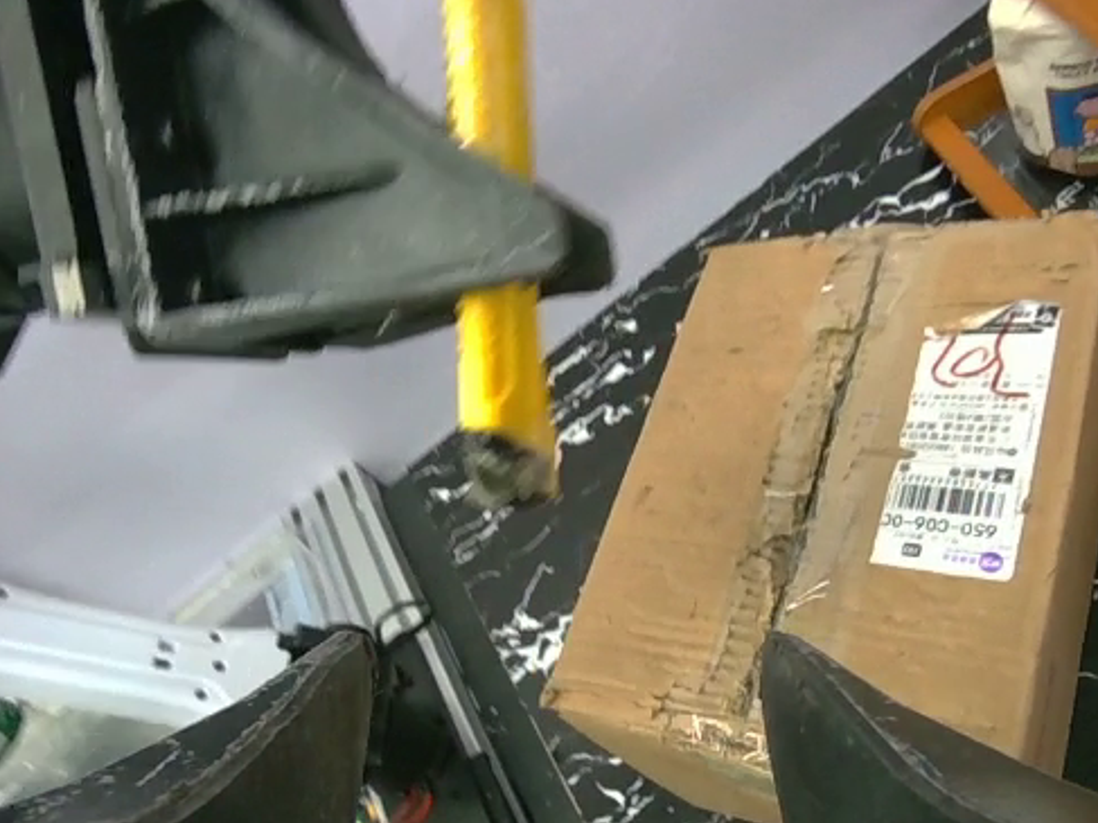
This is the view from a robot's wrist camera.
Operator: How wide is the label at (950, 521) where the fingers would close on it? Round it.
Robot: 5cm
